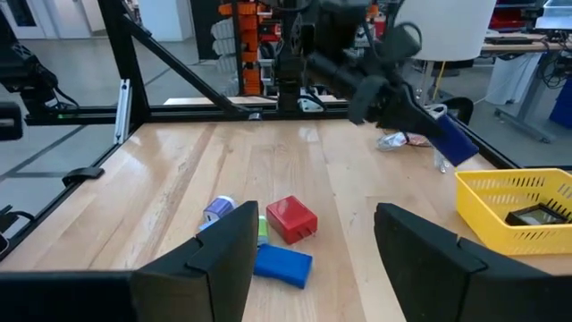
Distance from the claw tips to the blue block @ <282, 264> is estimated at 231 millimetres.
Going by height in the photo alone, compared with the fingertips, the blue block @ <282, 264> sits lower.
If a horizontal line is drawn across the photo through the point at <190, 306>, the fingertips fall above it.
